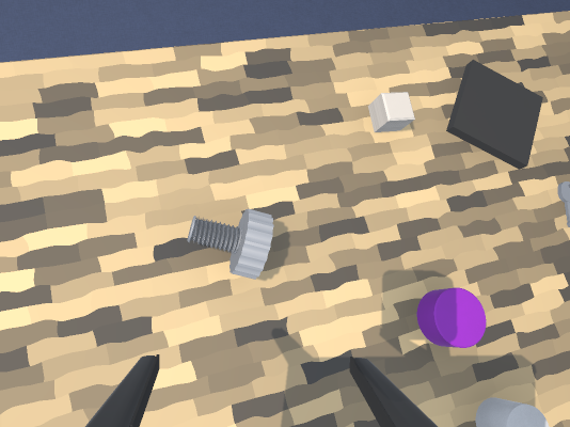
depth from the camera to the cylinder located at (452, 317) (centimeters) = 32.7
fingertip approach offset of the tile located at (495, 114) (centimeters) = 26.8
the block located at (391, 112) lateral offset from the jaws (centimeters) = right by 12.5
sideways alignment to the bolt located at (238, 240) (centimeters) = left by 0.3
